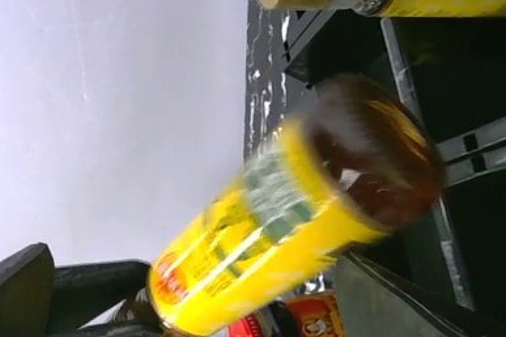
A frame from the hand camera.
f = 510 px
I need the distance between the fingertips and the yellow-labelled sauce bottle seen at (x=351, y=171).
~53 mm
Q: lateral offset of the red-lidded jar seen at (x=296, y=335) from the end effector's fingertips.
81 mm to the right
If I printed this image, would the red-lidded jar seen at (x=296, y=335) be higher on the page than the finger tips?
no
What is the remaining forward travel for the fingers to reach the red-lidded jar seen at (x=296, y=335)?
~89 mm
